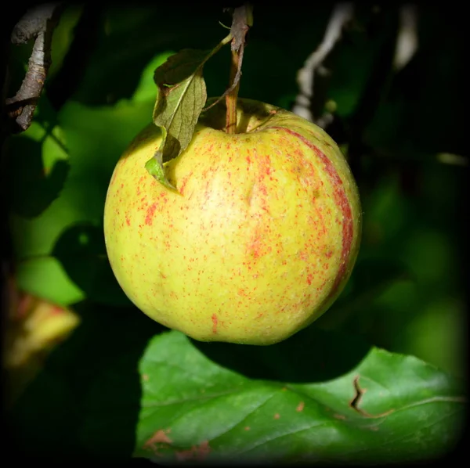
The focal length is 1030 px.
Please work out how wide the apple located at (236, 228) is. Report lengths in cm.
7.2 cm
The green leaf located at (292, 411) and the apple located at (236, 228): distance in cm?
9.3 cm
real length of the apple stem located at (236, 61) in cm?
3.5 cm
Tell me the distance between the camera and the apple stem located at (236, 61). Report lengths in cm.
28.3 cm
